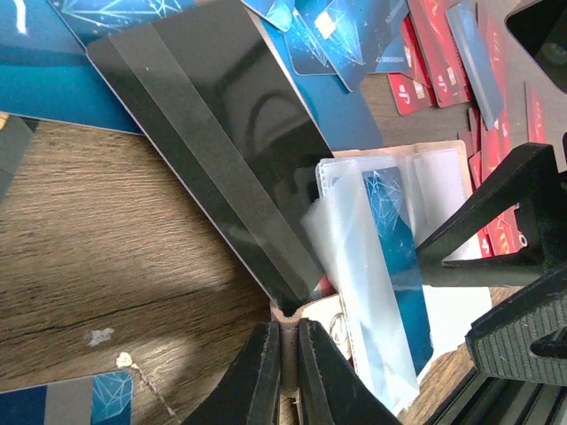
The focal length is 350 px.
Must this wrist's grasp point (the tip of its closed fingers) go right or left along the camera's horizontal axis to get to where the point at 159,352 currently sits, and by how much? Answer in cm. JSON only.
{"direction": "left", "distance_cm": 3.3}

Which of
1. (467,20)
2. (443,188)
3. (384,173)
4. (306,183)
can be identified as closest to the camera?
(306,183)

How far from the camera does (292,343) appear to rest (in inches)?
3.65

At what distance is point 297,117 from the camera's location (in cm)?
11.5

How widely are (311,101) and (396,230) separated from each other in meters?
0.061

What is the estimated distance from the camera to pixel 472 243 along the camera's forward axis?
0.641ft

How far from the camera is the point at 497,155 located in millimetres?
253

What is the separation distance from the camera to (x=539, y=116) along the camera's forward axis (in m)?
0.347

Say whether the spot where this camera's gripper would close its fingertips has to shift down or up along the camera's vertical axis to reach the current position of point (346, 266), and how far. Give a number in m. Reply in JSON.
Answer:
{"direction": "up", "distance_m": 0.018}

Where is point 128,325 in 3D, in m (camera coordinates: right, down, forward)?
(-0.039, 0.027, 0.084)

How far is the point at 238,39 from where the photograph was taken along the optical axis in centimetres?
10.3

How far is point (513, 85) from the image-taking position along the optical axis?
30.3 cm

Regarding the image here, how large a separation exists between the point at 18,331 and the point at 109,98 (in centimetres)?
5.6

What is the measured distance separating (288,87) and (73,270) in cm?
8.2

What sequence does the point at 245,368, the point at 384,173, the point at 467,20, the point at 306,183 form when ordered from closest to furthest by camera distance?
1. the point at 245,368
2. the point at 306,183
3. the point at 384,173
4. the point at 467,20

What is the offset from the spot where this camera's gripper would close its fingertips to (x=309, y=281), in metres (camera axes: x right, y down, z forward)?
(0.006, -0.014, 0.013)

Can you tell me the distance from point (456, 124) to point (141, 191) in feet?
0.659

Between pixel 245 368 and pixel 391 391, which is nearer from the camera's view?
pixel 245 368

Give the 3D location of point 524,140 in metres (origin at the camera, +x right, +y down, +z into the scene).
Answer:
(0.214, -0.068, 0.309)

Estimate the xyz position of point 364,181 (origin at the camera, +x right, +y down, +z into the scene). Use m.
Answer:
(0.028, -0.012, 0.125)

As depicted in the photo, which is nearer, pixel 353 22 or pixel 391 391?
pixel 391 391

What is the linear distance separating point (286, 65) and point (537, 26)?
0.294 feet

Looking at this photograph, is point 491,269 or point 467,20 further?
point 467,20

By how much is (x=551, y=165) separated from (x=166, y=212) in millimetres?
156

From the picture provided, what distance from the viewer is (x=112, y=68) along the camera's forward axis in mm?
81

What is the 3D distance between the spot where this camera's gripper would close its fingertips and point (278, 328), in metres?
0.011

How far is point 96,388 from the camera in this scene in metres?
0.078
